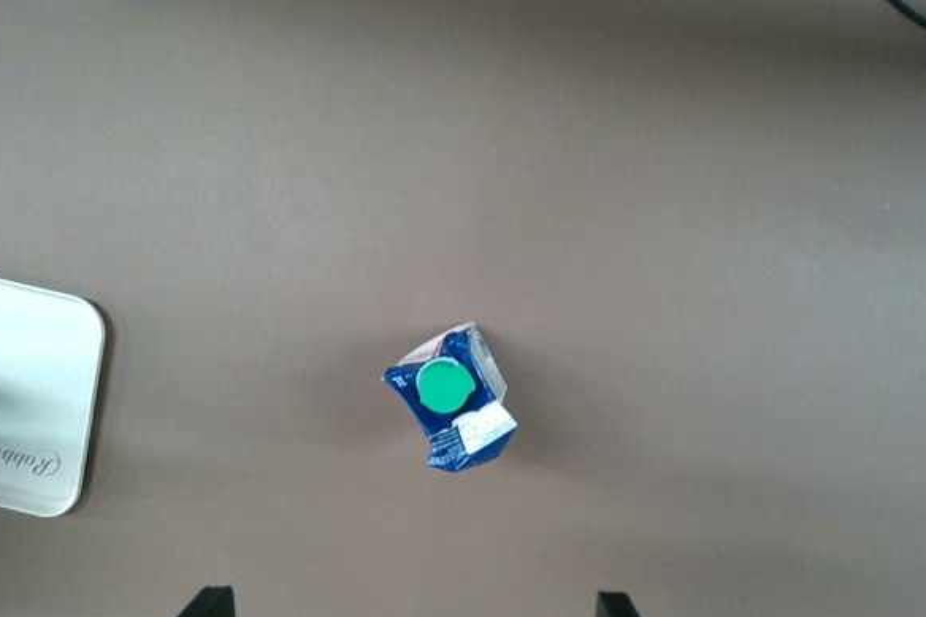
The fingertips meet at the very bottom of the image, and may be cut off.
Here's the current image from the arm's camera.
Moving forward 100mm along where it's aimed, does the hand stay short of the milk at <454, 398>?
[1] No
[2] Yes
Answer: [2]
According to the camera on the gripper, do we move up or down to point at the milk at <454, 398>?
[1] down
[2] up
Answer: [2]
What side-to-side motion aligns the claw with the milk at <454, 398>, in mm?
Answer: Right by 8mm
